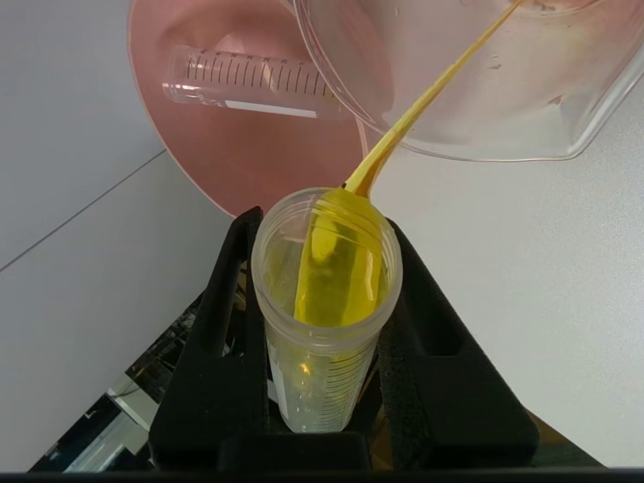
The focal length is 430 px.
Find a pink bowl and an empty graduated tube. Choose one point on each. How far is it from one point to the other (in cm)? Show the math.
Pink bowl: pixel (231, 153), depth ~ 28.4 cm
Empty graduated tube: pixel (250, 80), depth ~ 22.7 cm
Offset across the image ~ 3.2 cm
Depth offset = 28.4 - 22.7 = 5.7 cm
Straight-line distance = sqrt(offset across the image**2 + depth offset**2) = sqrt(3.2**2 + 5.7**2) = 6.5 cm
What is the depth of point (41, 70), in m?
0.269
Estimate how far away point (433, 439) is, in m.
0.064
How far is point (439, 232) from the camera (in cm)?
28.8
